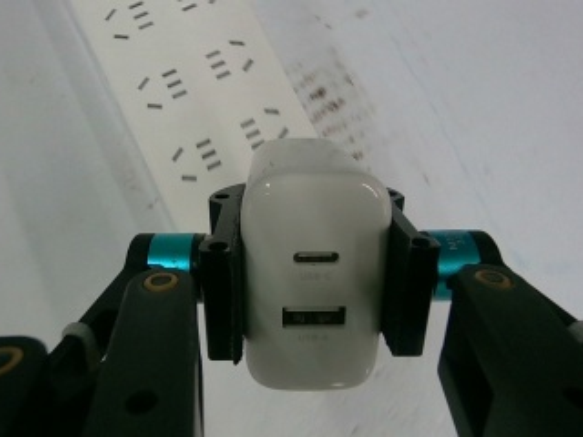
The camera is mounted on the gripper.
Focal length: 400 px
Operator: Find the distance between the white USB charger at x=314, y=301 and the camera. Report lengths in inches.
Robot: 3.6 inches
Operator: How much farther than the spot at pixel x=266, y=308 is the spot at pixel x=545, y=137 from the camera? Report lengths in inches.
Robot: 6.7 inches
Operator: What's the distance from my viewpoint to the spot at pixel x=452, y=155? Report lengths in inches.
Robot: 9.9 inches
